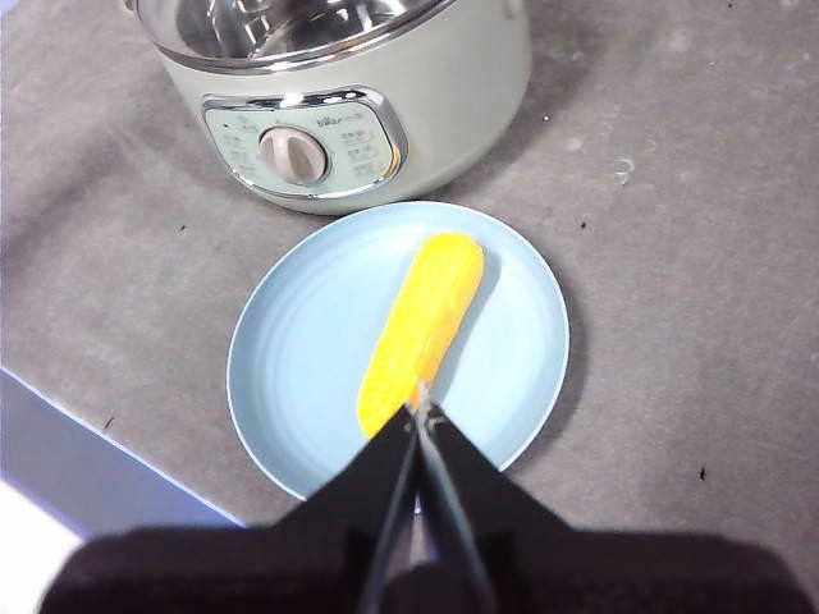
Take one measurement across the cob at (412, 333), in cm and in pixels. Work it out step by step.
Real span ≈ 3.8 cm
Opposite edges: (387, 322), (447, 350)
Span in the image = √((447 - 387)² + (350 - 322)²) = 66 px
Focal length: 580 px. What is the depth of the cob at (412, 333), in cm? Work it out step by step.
Distance = focal length · real span / span in the image = 580 · 3.8 / 66 = 33.4 cm
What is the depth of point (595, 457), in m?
0.297
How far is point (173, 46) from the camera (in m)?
0.340
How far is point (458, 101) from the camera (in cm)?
34.5
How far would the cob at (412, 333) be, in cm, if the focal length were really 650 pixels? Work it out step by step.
Distance = focal length · real span / span in the image = 650 · 3.8 / 66 = 37.4 cm
